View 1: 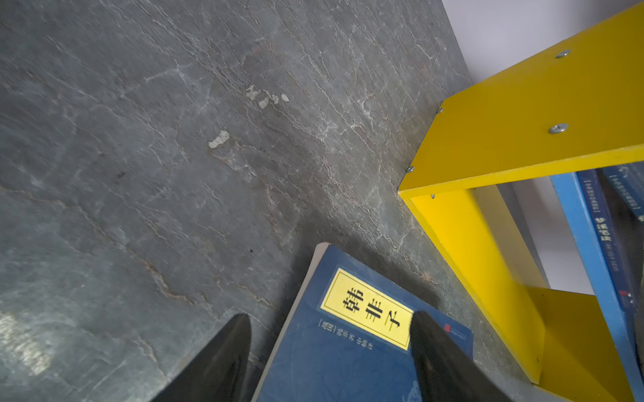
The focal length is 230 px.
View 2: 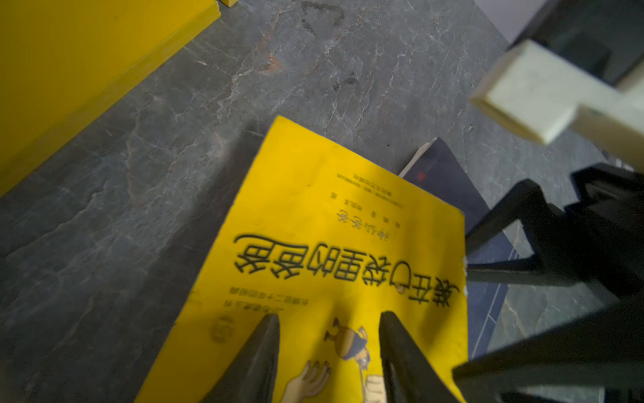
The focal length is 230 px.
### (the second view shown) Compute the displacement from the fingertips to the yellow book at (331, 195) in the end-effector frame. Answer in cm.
0.4 cm to the right, 3.3 cm up and 5.2 cm forward

